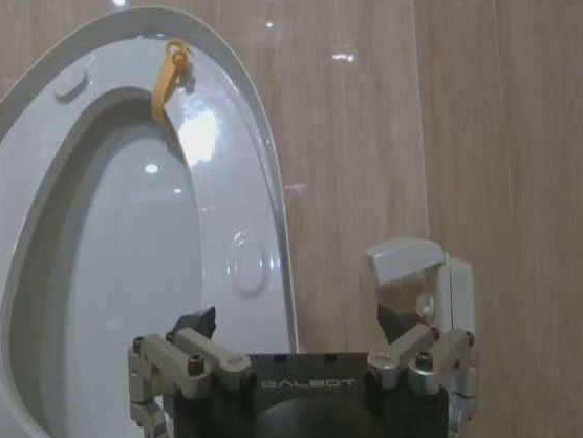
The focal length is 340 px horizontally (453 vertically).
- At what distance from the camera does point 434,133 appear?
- 63.9 centimeters
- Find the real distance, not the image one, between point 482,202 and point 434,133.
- 12.6 centimeters
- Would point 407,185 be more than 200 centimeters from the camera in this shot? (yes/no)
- no
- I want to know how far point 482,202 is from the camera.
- 58.9 centimeters
